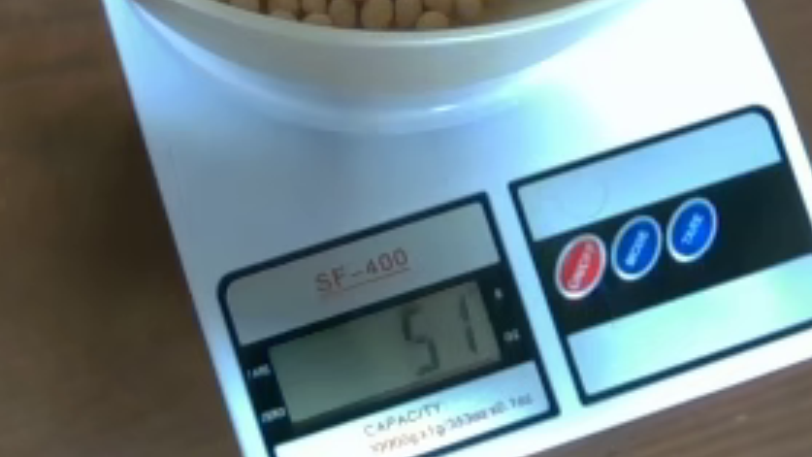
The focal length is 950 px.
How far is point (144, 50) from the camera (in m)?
0.230
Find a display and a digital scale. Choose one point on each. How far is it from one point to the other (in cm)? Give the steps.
Display: pixel (420, 342), depth ≈ 22.1 cm
Digital scale: pixel (502, 266), depth ≈ 22.4 cm
Difference across the image ≈ 2.6 cm
Depth difference = 22.4 - 22.1 = 0.3 cm
Distance = √(difference across the image² + depth difference²) = √(2.6² + 0.3²) = 2.6 cm
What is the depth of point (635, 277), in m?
0.225
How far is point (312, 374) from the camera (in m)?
0.220
